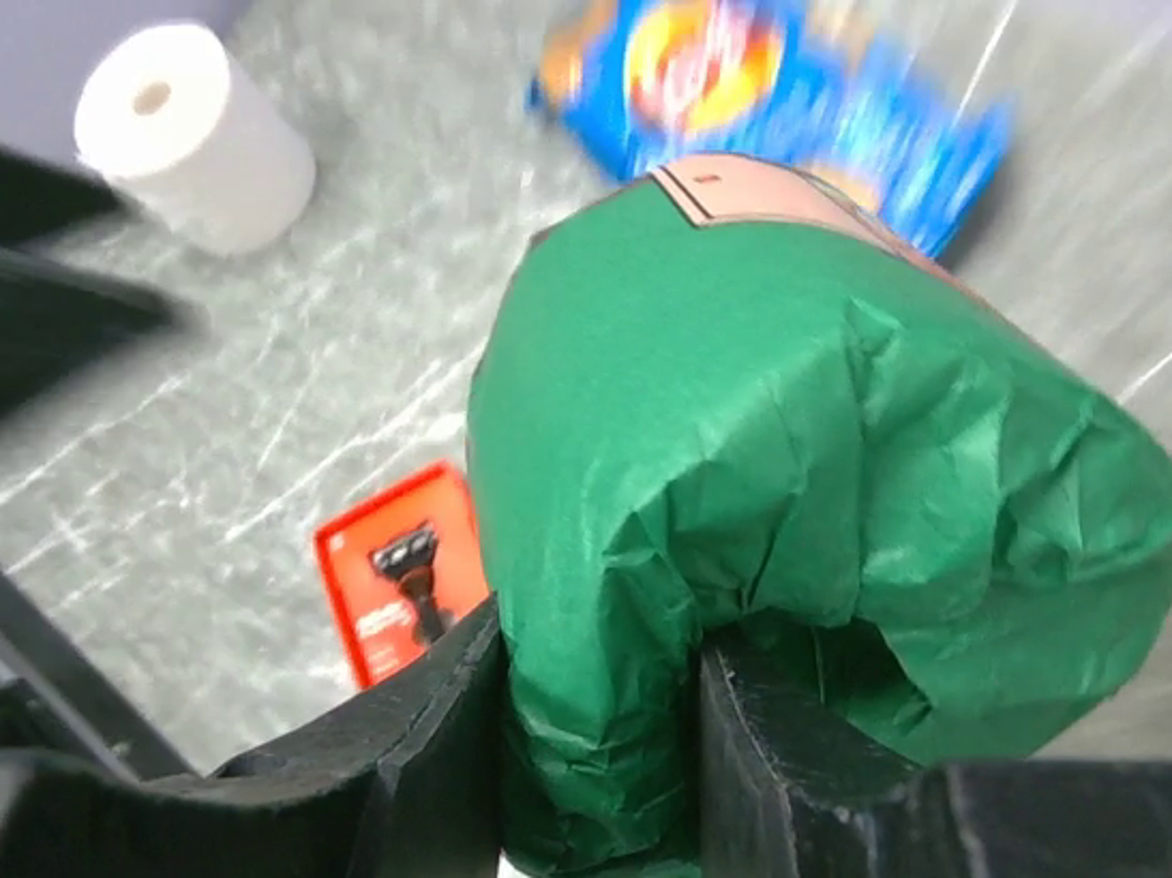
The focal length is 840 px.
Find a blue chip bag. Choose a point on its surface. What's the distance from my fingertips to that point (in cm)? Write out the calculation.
Where the fingertips would meet: pixel (603, 613), depth: about 14.9 cm
Blue chip bag: pixel (656, 80), depth: about 52.3 cm
Forward = object depth - fingertip depth = 52.3 - 14.9 = 37.4 cm
Right of the fingertips: about 2.0 cm
Down from the fingertips: about -28.6 cm
Total distance = sqrt(forward^2 + right^2 + down^2) = sqrt(37.4^2 + 2.0^2 + (-28.6)^2) = 47.1 cm
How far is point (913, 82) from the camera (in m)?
0.488
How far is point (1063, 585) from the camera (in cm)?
12.3
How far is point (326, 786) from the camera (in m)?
0.061
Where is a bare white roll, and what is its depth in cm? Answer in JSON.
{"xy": [176, 127], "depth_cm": 52.4}
